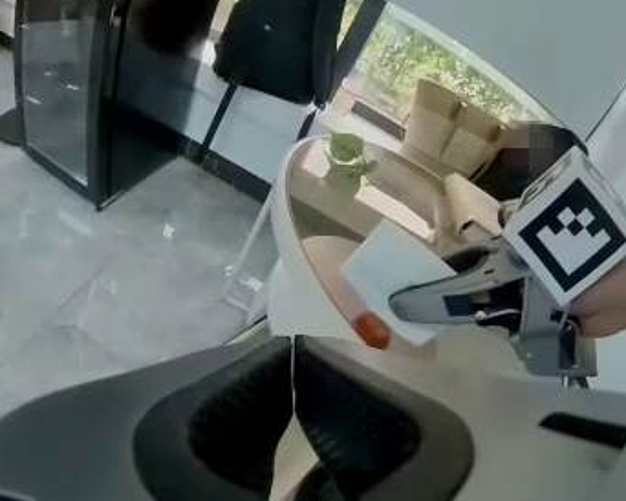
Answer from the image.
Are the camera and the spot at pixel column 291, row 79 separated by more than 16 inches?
Yes.

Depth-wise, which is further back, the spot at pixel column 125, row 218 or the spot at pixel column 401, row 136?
The spot at pixel column 401, row 136.

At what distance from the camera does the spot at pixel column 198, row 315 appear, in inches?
26.5 inches.

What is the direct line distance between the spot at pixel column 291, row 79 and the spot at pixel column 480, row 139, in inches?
24.2 inches.

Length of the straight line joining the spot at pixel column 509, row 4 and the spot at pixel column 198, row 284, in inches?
51.6 inches.

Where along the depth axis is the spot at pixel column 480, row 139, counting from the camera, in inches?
29.5 inches.

